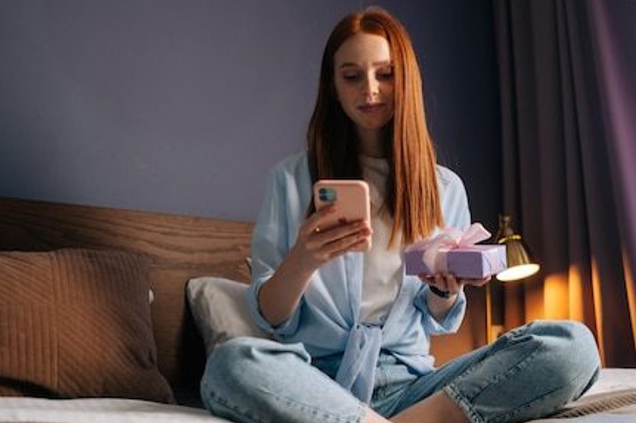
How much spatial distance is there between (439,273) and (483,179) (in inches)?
71.4

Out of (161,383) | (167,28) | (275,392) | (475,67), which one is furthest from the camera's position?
(475,67)

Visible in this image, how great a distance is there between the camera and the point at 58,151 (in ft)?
7.36

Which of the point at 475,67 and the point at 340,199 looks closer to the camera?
the point at 340,199

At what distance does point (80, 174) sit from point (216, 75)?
552 mm

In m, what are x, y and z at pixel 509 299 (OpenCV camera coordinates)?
(0.73, 0.34, 3.09)

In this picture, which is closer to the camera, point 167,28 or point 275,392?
point 275,392

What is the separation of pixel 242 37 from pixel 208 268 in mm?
802

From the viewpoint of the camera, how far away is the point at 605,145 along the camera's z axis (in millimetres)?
2849

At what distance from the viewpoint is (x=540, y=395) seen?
4.37 feet

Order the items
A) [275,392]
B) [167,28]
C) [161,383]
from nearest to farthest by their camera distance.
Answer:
[275,392]
[161,383]
[167,28]

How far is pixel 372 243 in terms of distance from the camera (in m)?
1.72

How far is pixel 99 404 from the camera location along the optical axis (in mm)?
1420

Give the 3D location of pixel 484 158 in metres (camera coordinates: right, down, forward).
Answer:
(0.68, -0.22, 3.29)

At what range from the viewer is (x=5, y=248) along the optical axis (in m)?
2.04

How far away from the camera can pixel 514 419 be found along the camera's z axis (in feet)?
4.39

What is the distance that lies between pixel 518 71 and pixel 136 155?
5.19ft

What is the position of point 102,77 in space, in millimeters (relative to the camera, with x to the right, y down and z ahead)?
(-613, -383, 2338)

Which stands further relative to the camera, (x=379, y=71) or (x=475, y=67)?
(x=475, y=67)

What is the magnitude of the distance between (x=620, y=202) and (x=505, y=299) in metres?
0.64

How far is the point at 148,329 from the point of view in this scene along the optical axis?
1.86 meters

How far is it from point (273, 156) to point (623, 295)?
1.28m

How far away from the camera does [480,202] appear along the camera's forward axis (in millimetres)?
3228
